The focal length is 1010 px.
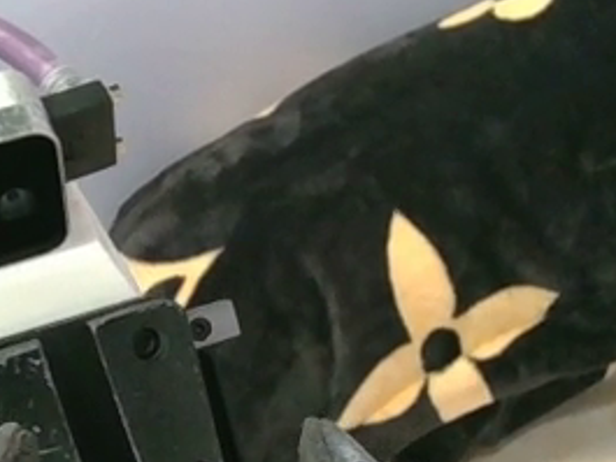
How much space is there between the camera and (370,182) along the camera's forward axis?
61.4 centimetres

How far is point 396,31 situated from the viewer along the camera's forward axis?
2.725ft

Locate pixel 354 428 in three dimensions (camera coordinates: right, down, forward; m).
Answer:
(0.026, 0.119, 0.602)

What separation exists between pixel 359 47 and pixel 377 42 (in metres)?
0.01

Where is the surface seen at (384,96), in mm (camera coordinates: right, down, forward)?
(47, -86, 668)

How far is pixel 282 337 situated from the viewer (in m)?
0.59

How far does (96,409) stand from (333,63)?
0.64 metres

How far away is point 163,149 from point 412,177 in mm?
295

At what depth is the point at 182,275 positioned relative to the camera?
24.35 inches

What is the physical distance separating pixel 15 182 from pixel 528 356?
43.1 cm

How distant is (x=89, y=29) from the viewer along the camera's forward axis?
770 mm

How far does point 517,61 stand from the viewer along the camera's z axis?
0.65 m

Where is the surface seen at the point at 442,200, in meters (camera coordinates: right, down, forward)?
(0.076, -0.017, 0.601)

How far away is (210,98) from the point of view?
2.706 ft

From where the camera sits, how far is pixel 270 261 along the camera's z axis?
0.60m

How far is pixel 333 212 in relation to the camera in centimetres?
60.7

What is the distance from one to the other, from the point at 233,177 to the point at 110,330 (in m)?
0.45
